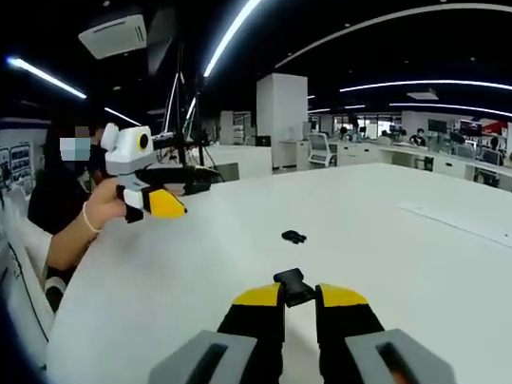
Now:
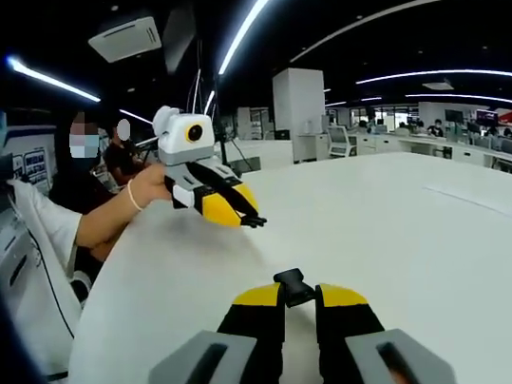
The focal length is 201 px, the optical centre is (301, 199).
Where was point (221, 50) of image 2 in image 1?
[207, 53]
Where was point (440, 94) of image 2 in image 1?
[424, 104]
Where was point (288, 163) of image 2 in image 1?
[267, 170]
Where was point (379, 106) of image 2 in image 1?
[362, 114]
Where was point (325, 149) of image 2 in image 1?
[305, 156]
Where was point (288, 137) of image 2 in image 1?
[269, 143]
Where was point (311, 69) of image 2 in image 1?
[295, 75]
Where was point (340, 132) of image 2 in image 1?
[321, 139]
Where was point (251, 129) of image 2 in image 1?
[233, 133]
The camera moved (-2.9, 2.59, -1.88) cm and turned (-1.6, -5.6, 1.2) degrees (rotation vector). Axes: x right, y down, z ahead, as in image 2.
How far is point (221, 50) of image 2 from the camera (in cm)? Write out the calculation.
Same point in image 1: (207, 53)
Lens distortion: too large to triangulate
Depth: about 295.5 cm
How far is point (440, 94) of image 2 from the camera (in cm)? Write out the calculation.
Same point in image 1: (424, 104)
Lens distortion: too large to triangulate
Depth: about 414.6 cm
